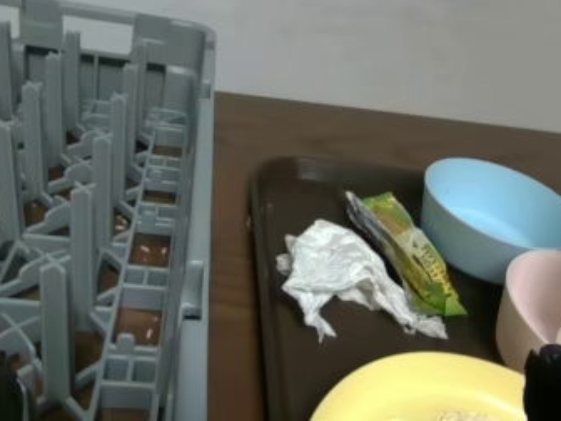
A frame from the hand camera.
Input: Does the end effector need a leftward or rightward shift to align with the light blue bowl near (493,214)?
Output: right
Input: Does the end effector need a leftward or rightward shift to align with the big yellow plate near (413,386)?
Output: right
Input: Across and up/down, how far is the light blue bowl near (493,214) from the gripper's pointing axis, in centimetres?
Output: 19.3 cm right and 15.1 cm down
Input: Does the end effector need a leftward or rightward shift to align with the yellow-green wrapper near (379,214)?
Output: right
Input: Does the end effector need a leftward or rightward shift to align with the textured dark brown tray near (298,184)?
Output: right
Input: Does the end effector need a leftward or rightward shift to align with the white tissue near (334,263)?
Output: right
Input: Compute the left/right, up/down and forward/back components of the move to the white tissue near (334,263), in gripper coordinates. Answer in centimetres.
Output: 4.4 cm right, 12.2 cm down and 21.9 cm forward
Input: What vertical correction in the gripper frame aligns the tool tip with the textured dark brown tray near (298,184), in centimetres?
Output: 13.0 cm down
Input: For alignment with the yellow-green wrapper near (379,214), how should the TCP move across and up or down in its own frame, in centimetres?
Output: 8.9 cm right and 13.3 cm down
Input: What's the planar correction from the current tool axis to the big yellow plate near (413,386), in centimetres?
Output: 8.0 cm right and 15.3 cm down
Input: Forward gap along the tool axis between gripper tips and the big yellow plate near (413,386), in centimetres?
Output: 14.5 cm
